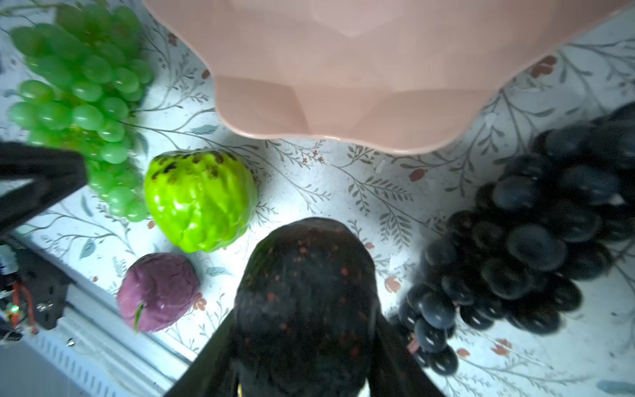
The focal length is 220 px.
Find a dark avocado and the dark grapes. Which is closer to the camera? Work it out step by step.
Dark avocado: at (306, 274), depth ~ 7.1 cm
Dark grapes: at (515, 240), depth ~ 10.1 cm
Comparison: 7.1 < 10.1
Closer: dark avocado
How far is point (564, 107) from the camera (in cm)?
13.9
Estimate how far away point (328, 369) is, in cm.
6.5
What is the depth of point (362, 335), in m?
0.069
